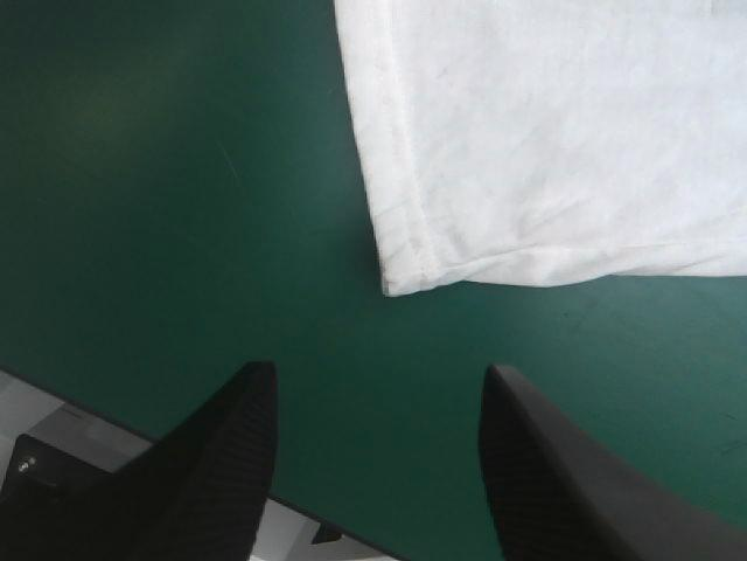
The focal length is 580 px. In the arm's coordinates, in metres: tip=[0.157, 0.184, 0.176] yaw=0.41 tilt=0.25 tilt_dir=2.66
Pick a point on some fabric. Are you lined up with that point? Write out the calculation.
Fabric: at (549, 143)
Spot straight below the gripper: (415, 303)
Error right in the picture ≈ 0.042 m
Error up in the picture ≈ 0.057 m
Picture right, in the arm's axes = (cos(yaw), sin(yaw)) = (cos(0.41), sin(0.41)) = (0.917, 0.399)
Picture up, in the arm's axes = (-sin(yaw), cos(yaw)) = (-0.399, 0.917)
Move = error right * picture right + error up * picture up = 0.042 * (0.917, 0.399) + 0.057 * (-0.399, 0.917) = (0.016, 0.069) m
Target = tip + move = (0.157, 0.184) + (0.016, 0.069) = (0.173, 0.253) m
Distance to move = sqrt(0.016^2 + 0.069^2) = 0.071 m
Lined up (within 0.02 m)? 0.071 >= 0.02, so no
